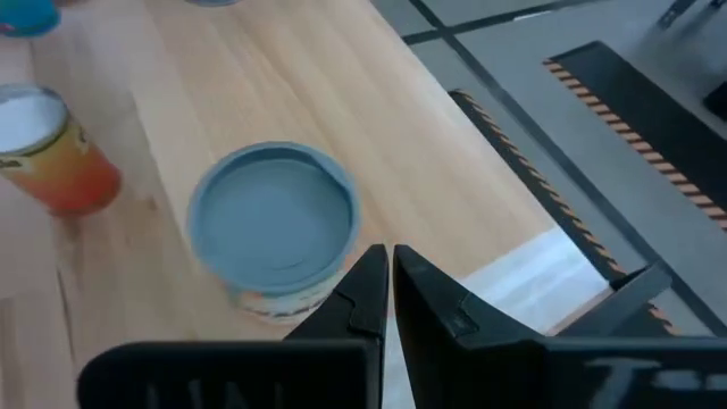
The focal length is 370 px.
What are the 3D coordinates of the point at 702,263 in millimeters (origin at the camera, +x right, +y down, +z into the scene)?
(1234, 213, 1332)

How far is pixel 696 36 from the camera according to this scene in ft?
6.871

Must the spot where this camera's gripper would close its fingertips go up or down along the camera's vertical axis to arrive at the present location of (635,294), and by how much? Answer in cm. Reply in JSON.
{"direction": "down", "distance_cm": 3.0}

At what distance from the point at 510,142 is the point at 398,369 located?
4.961 ft

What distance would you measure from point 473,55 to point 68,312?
1862 mm

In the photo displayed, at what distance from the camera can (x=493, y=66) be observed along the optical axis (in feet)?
5.774

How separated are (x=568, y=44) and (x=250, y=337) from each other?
2.207 m

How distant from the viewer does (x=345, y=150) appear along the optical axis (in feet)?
0.762

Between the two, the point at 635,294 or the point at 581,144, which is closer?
the point at 635,294

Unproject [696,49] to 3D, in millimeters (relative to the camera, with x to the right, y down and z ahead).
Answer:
(1843, -851, 2027)

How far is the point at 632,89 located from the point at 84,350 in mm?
2251

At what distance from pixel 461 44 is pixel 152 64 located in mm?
1818

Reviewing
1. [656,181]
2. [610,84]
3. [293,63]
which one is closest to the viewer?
[293,63]

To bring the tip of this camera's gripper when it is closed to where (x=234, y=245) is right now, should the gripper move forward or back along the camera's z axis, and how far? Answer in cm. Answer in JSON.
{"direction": "forward", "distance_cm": 2.6}

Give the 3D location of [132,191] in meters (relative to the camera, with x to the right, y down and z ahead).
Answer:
(-0.222, -0.012, 0.358)

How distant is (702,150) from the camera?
163.0 cm

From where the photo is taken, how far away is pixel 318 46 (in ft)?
0.916

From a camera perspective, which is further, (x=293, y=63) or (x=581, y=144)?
(x=581, y=144)

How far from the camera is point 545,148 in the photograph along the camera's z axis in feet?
5.016

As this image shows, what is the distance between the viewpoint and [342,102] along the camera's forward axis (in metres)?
0.252

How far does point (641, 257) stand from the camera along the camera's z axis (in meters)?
1.316

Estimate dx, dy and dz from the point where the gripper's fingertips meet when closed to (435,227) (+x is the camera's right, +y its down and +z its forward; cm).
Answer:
(3.1, -0.5, 10.2)

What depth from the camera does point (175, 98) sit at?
23.7 cm

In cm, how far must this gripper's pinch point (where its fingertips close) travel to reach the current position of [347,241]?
3.7

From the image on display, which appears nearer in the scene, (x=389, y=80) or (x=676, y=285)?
(x=389, y=80)

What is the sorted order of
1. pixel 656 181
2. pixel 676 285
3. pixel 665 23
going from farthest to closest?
pixel 665 23
pixel 656 181
pixel 676 285

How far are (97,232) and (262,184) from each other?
0.271 m
